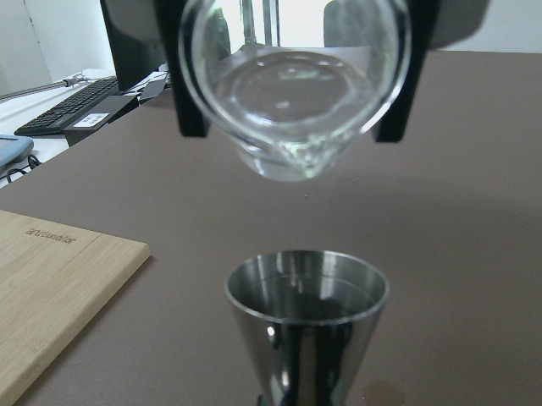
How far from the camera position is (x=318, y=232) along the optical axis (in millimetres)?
465

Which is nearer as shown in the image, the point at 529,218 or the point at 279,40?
the point at 279,40

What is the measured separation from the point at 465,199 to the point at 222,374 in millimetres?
373

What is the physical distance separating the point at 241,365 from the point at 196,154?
408 mm

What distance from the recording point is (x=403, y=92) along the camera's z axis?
0.318 feet

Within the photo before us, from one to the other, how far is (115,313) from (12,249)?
163mm

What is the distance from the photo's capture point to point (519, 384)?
0.30 metres

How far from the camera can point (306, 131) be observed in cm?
8.9

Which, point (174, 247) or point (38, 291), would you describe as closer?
point (38, 291)

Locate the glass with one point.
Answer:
[293,101]

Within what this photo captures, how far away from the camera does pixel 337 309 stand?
0.467ft

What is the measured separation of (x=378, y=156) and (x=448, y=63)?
579mm

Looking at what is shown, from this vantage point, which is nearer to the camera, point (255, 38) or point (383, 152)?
point (255, 38)

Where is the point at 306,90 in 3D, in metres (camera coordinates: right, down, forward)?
(0.008, -0.026, 0.088)

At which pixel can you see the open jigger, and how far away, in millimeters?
(306, 313), 145 millimeters

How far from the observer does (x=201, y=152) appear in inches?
25.94

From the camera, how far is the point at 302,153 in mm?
92

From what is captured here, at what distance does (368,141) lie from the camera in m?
0.66

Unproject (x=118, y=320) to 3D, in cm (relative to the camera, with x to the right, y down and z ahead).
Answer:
(-14.4, 10.8, 36.9)
